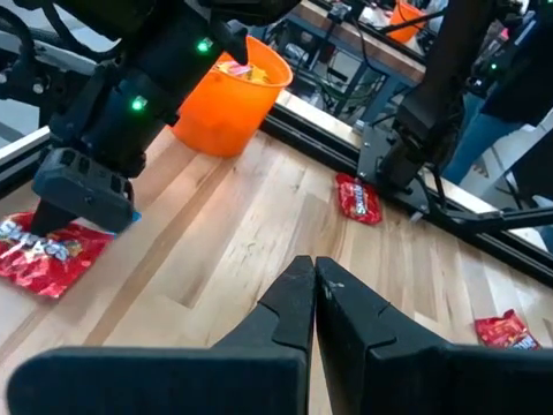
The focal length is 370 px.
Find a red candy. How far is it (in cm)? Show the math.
Location: (357, 196)
Endpoints: (337, 191), (381, 212)
Span in the image = sqrt((381 - 337)^2 + (212 - 191)^2) = 49 px
Physical span: about 7.1 cm
Depth = focal length * physical span / span in the image = 370 * 7.1 / 49 = 53.6 cm
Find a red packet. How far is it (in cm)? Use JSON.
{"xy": [504, 333], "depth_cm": 45.0}
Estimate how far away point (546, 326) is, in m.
0.52
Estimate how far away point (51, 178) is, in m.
0.20
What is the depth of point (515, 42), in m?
1.55
